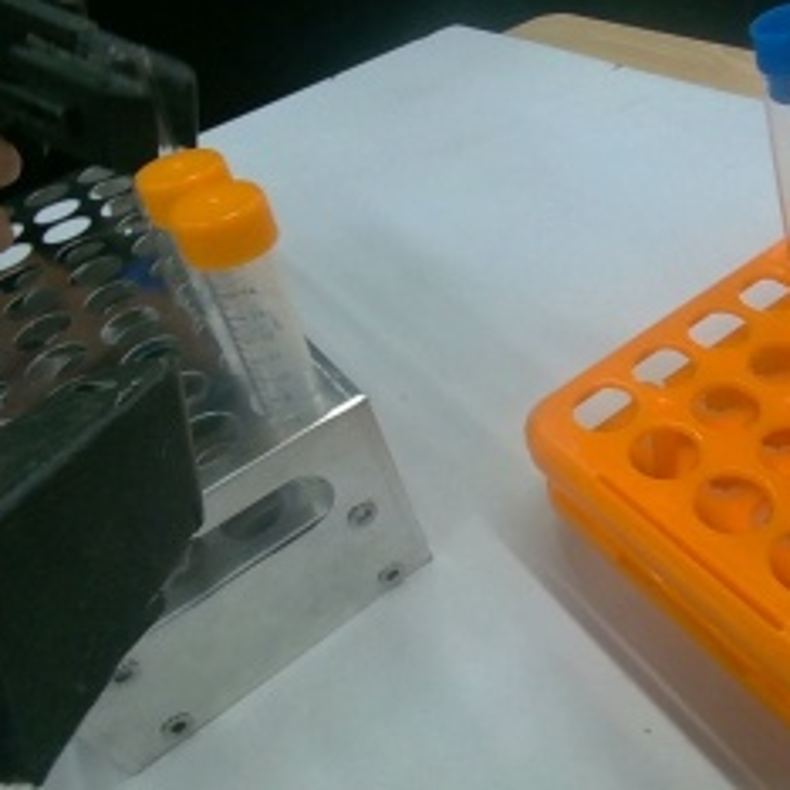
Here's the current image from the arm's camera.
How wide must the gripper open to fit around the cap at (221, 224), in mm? 20 mm
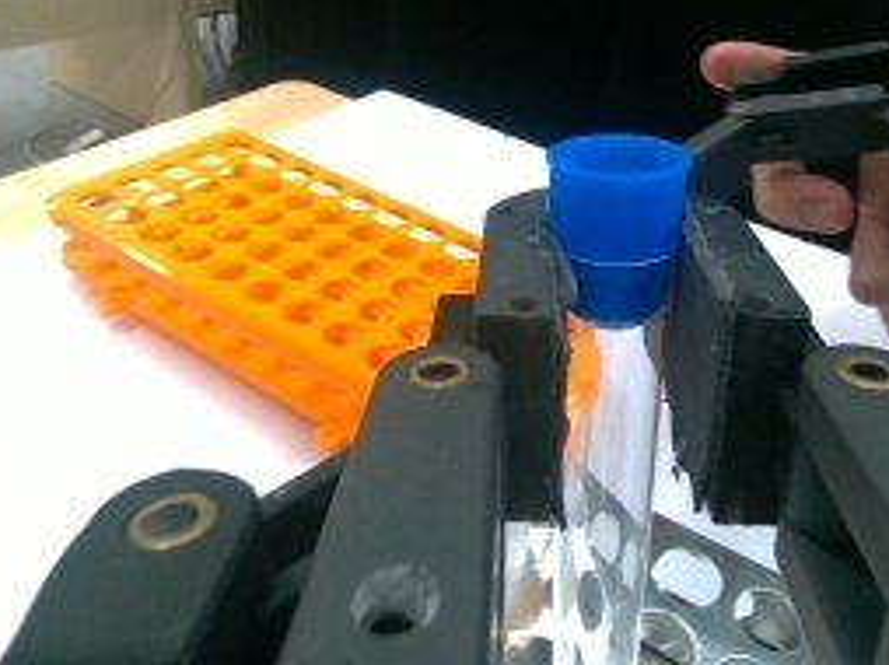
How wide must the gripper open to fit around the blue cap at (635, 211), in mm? 17 mm
